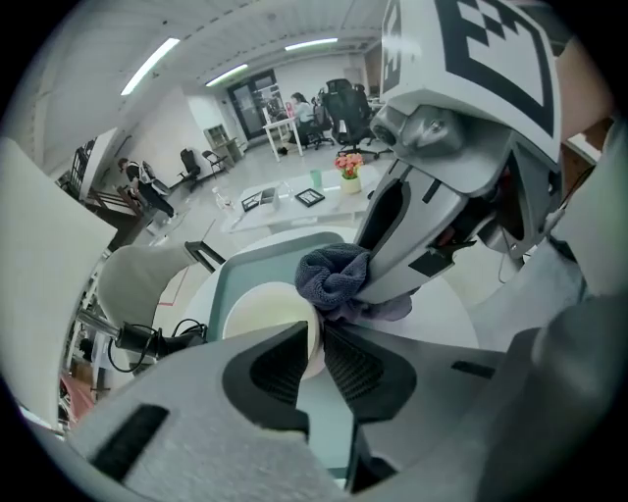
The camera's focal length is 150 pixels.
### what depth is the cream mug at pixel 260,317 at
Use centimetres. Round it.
12 cm.

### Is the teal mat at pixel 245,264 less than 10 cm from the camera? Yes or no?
no

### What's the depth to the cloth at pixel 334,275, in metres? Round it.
The cloth at pixel 334,275 sits about 0.09 m away.

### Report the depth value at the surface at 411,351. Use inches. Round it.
About 2 in from the camera.

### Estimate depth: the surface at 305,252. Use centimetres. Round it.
The depth is 26 cm.

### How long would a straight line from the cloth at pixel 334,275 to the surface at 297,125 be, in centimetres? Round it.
Roughly 334 cm.

